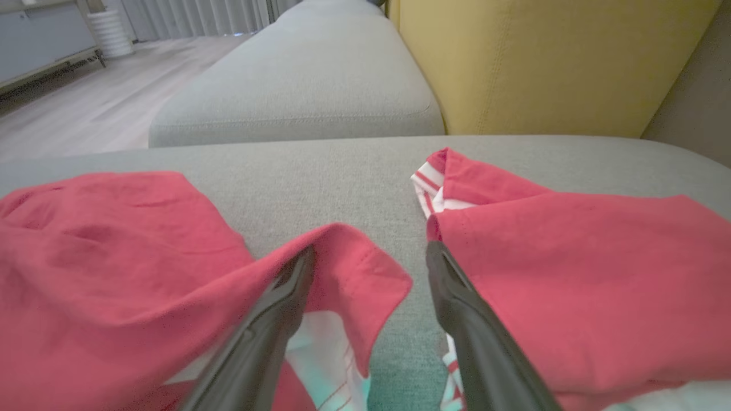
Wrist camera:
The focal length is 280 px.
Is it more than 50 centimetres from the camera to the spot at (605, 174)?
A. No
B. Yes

A. No

